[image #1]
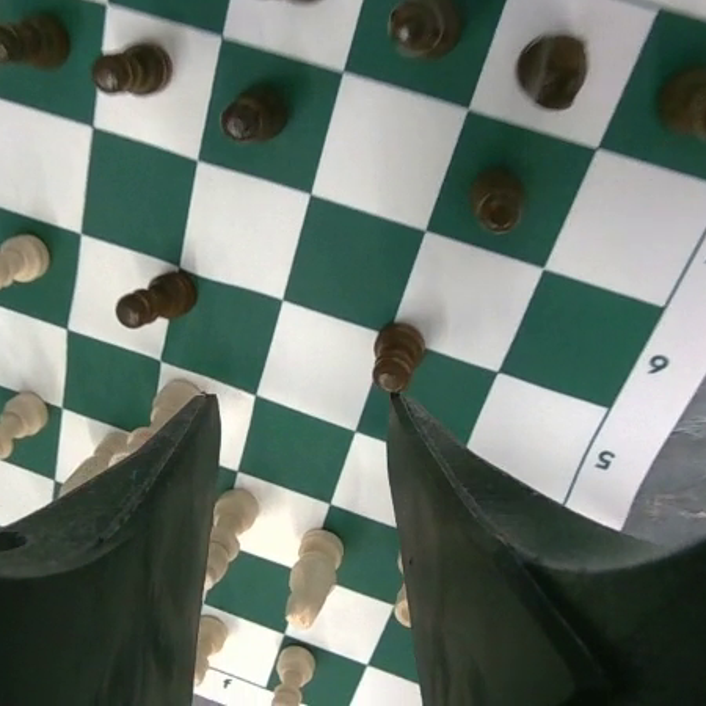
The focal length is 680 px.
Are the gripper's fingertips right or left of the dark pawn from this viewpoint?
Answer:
right
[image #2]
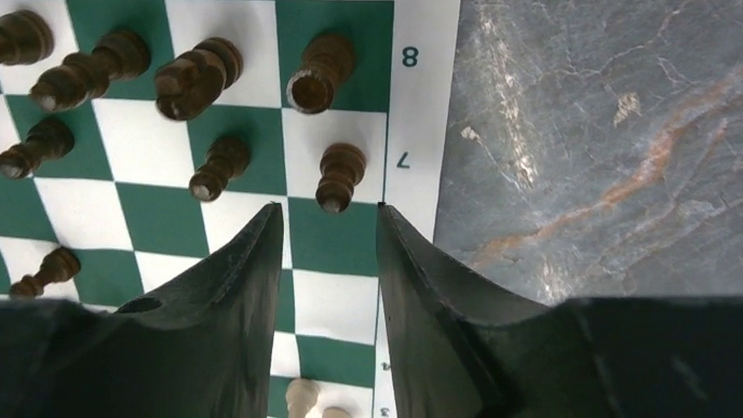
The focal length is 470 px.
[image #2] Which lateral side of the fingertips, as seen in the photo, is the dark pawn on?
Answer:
left
